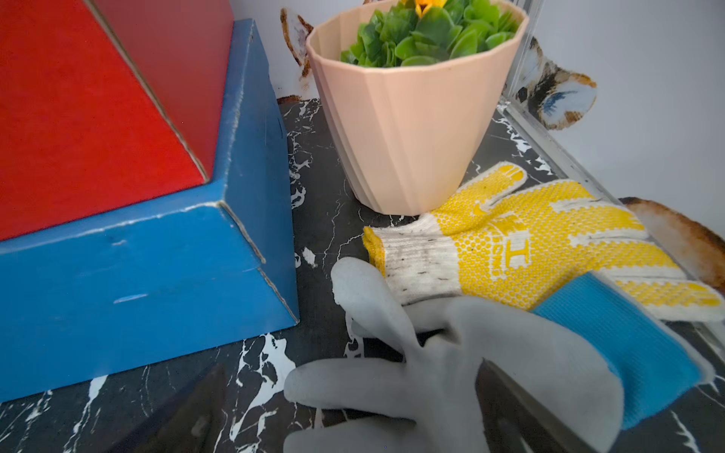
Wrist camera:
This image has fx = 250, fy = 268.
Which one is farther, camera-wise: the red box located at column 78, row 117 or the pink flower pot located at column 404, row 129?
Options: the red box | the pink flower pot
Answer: the pink flower pot
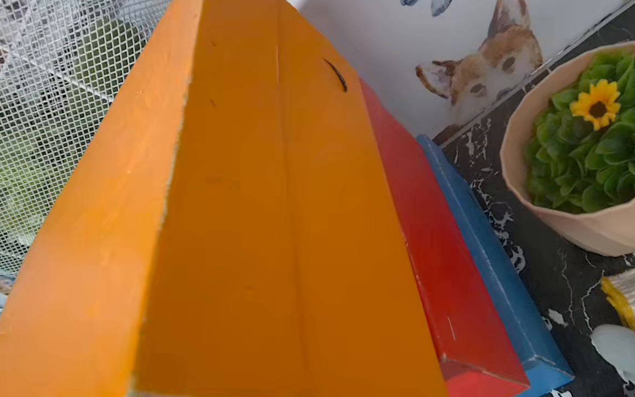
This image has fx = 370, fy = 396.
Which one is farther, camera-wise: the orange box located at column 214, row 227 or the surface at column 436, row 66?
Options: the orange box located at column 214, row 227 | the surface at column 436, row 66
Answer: the surface at column 436, row 66
